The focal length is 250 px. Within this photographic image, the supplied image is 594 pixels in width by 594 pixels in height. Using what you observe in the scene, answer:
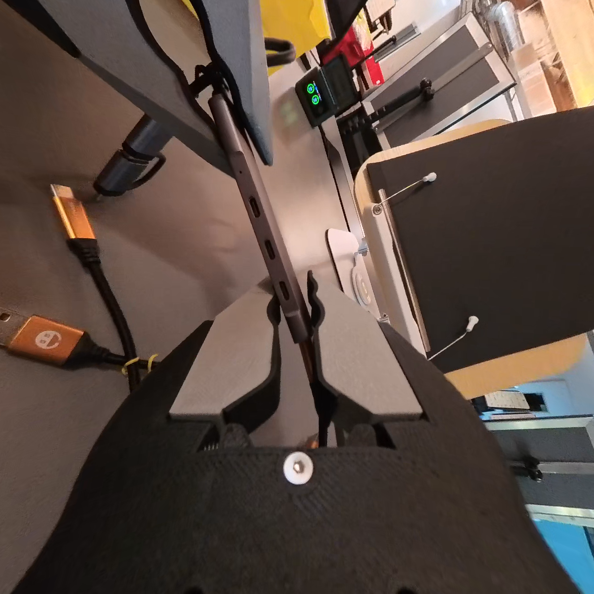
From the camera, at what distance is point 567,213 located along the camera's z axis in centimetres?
33.2

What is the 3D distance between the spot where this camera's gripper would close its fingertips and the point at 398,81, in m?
0.893

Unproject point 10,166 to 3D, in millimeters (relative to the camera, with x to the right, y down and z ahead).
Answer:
(-123, -56, 107)

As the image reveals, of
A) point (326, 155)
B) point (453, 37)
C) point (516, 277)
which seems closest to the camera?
point (516, 277)

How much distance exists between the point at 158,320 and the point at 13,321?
5.7 cm

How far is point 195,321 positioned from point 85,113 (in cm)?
13.1

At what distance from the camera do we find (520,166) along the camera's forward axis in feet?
1.069

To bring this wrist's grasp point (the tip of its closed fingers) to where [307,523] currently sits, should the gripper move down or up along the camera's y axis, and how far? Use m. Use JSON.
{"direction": "down", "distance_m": 0.053}

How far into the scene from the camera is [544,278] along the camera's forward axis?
32.7cm

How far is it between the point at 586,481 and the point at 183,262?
1013 millimetres

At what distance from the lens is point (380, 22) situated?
159.80 inches

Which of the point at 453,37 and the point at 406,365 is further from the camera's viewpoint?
the point at 453,37

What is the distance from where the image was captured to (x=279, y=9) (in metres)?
0.237

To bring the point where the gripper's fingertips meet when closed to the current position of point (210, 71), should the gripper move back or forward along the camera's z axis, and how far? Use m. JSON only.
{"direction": "back", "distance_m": 0.050}

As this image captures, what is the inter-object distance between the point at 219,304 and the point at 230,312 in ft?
0.295

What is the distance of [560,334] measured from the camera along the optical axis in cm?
32.6

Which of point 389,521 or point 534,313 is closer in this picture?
point 389,521

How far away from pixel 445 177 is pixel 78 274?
0.386 meters

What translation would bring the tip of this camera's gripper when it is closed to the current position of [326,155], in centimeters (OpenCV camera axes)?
(6.3, -28.2, 36.9)

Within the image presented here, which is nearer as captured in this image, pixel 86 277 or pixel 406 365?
pixel 406 365

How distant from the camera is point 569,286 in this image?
32.9cm

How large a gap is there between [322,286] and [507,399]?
3.261 metres

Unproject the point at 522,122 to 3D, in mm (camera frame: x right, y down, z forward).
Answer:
(292, -226, 323)

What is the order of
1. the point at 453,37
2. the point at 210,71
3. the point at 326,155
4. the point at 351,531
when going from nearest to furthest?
the point at 351,531
the point at 210,71
the point at 326,155
the point at 453,37

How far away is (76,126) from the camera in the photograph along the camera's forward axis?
0.133m

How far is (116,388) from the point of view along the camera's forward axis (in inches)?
4.66

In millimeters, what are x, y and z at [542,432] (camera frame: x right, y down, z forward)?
(633, 349, 642)
